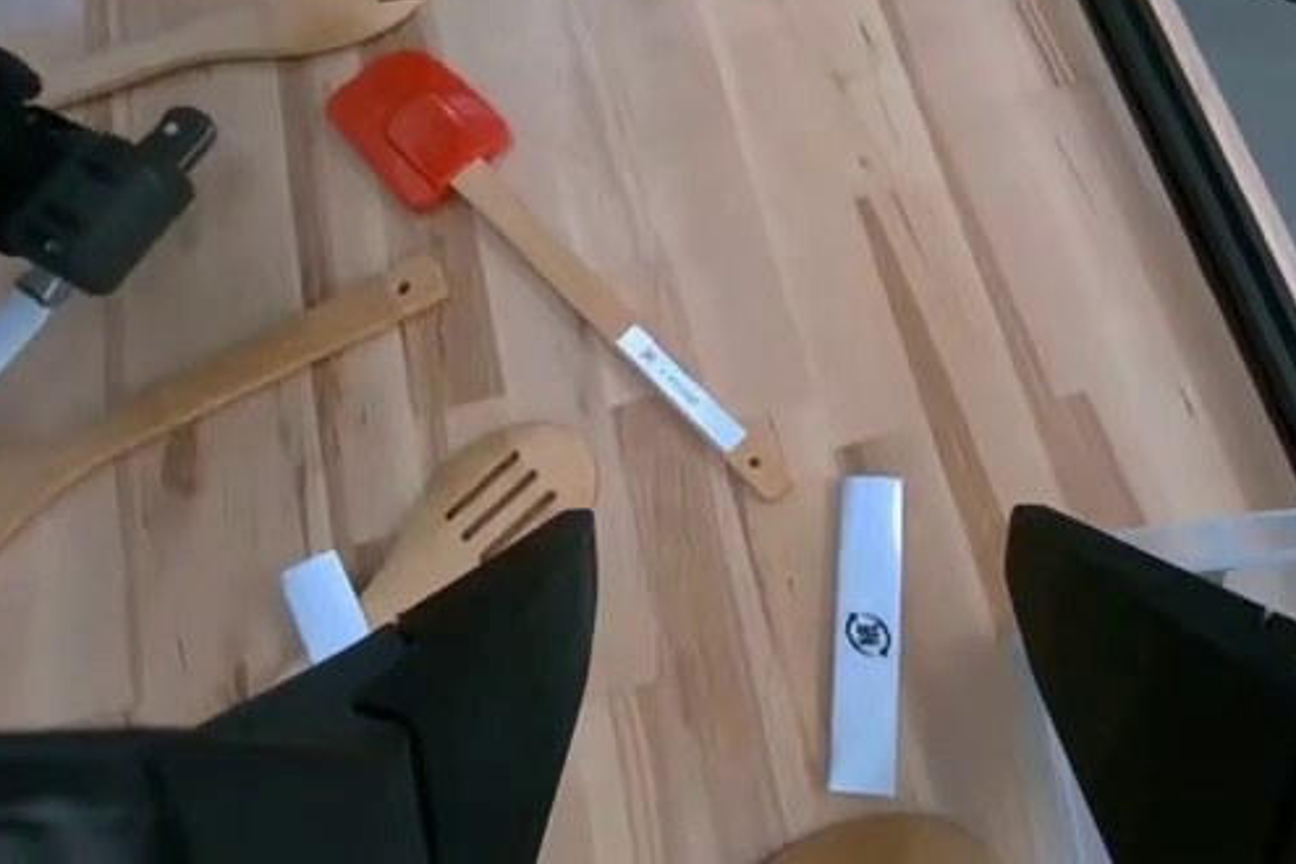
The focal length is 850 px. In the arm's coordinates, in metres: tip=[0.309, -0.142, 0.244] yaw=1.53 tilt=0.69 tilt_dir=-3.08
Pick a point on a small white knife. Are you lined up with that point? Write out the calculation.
Small white knife: at (862, 629)
Spot straight below the gripper: (811, 636)
Gap right in the picture ≈ 0.021 m
Gap up in the picture ≈ 0.002 m
Picture right, in the arm's axes = (cos(yaw), sin(yaw)) = (cos(1.53), sin(1.53)) = (0.041, 0.999)
Picture up, in the arm's axes = (-sin(yaw), cos(yaw)) = (-0.999, 0.041)
Move = gap right · picture right + gap up · picture up = 0.021 · (0.041, 0.999) + 0.002 · (-0.999, 0.041) = (-0.001, 0.021) m
Goal = tip + move = (0.309, -0.142) + (-0.001, 0.021) = (0.308, -0.121) m
Length of the move = √((-0.001)² + 0.021²) = 0.021 m
Lined up (within 0.02 m)? 0.021 ≥ 0.02, so no
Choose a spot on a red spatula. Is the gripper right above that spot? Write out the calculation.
Red spatula: at (425, 124)
Spot straight below the gripper: (811, 636)
Gap right in the picture ≈ -0.185 m
Gap up in the picture ≈ 0.244 m
Picture right, in the arm's axes = (cos(yaw), sin(yaw)) = (cos(1.53), sin(1.53)) = (0.041, 0.999)
Picture up, in the arm's axes = (-sin(yaw), cos(yaw)) = (-0.999, 0.041)
Move = gap right · picture right + gap up · picture up = -0.185 · (0.041, 0.999) + 0.244 · (-0.999, 0.041) = (-0.251, -0.175) m
Goal = tip + move = (0.309, -0.142) + (-0.251, -0.175) = (0.058, -0.317) m
Length of the move = √((-0.251)² + (-0.175)²) = 0.306 m
Lined up (within 0.02 m)? 0.306 ≥ 0.02, so no
